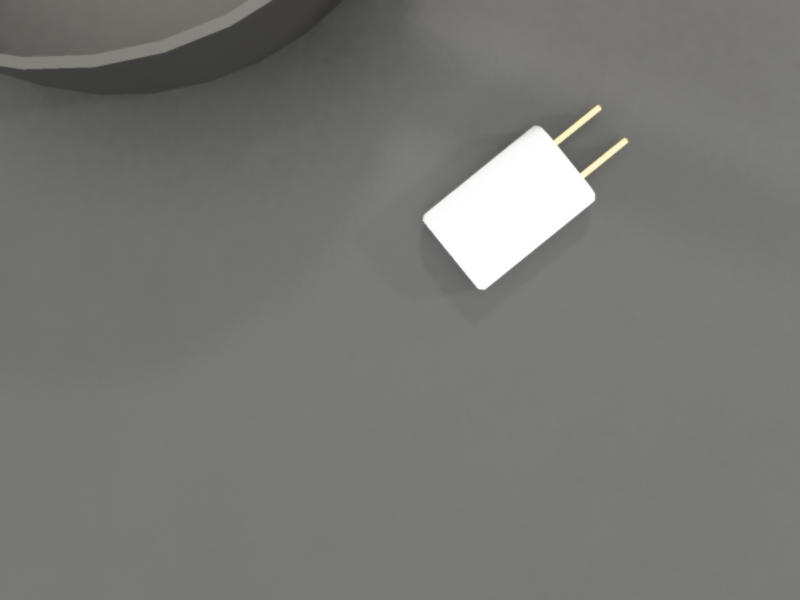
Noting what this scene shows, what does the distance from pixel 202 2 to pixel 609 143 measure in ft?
0.430

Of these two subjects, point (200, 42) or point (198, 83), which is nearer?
point (200, 42)

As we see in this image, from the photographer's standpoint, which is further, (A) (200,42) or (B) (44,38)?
(B) (44,38)

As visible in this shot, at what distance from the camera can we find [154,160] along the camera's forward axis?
564 mm

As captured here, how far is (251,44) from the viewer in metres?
0.508

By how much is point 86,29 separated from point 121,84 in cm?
5.0

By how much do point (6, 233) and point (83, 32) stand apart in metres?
0.066

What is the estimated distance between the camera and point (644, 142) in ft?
1.849

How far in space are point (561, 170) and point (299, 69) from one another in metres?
0.087

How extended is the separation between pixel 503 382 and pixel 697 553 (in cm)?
8.0

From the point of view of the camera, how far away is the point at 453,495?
0.567 meters

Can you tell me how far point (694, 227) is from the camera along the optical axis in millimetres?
564

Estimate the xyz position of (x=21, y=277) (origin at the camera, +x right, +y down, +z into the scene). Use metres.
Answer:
(-0.116, -0.007, 0.565)

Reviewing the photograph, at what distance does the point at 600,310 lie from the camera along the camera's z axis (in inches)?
22.25

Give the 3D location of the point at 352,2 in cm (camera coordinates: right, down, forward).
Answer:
(-1.5, -9.1, 56.2)

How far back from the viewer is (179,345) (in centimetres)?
56.5

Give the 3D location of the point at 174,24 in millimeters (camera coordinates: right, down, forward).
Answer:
(-68, -84, 558)

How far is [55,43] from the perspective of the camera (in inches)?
21.99

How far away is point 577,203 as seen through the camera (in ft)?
1.794

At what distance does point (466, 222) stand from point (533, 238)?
0.067 feet
